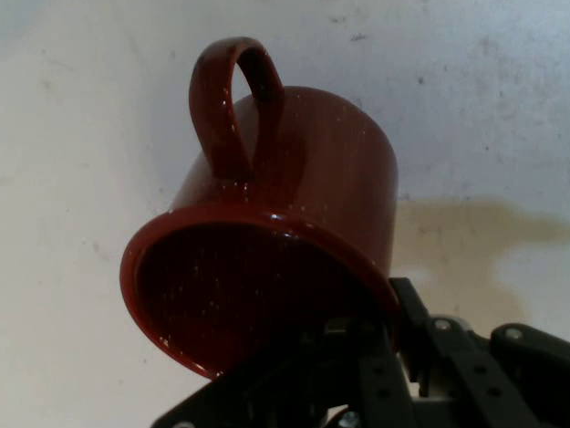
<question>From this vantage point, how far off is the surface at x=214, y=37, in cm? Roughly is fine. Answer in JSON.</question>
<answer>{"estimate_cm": 29}</answer>
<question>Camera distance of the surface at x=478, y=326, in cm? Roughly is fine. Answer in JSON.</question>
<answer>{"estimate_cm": 28}</answer>
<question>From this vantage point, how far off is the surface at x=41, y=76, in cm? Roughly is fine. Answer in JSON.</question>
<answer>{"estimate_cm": 33}</answer>
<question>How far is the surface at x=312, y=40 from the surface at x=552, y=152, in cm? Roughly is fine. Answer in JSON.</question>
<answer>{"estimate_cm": 13}</answer>
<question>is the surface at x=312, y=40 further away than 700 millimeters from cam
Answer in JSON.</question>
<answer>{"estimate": false}</answer>
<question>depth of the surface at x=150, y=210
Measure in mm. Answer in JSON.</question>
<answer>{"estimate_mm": 320}</answer>
